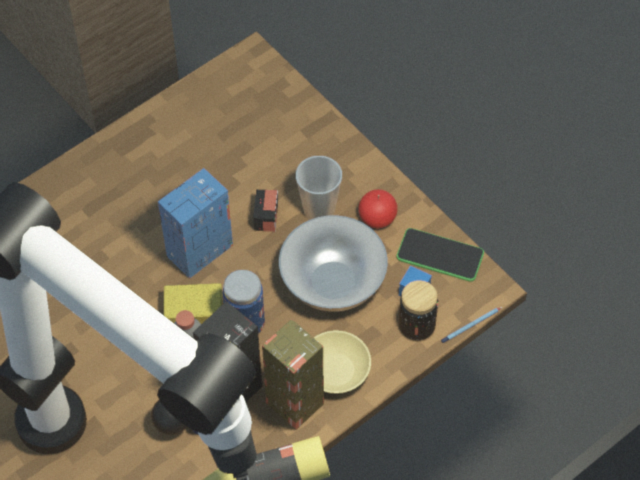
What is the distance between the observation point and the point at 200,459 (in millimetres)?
2658

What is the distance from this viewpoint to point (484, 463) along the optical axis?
3648mm

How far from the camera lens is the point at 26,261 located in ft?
6.868

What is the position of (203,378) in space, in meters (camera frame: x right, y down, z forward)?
(-0.146, 0.173, 2.022)

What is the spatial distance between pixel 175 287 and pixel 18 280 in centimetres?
62.7

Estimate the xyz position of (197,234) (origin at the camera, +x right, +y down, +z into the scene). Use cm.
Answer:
(-20.9, -0.9, 275.3)

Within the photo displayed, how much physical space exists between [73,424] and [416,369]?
581 mm

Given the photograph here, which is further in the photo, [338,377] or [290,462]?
[338,377]

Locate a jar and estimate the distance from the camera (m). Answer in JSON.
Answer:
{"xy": [418, 310], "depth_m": 2.686}

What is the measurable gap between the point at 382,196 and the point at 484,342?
104.7 cm

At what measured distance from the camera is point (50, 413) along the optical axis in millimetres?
2593

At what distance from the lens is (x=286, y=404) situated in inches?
103.72

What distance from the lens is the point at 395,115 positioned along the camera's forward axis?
163.98 inches

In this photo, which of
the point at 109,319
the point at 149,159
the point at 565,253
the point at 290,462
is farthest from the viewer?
the point at 565,253

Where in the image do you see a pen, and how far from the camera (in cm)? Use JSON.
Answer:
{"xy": [470, 325], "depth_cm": 278.0}

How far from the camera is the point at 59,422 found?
2634 millimetres

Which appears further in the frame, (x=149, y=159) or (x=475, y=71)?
(x=475, y=71)

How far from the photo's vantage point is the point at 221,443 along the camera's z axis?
2.135 m

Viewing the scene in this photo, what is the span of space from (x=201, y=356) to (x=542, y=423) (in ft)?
5.925
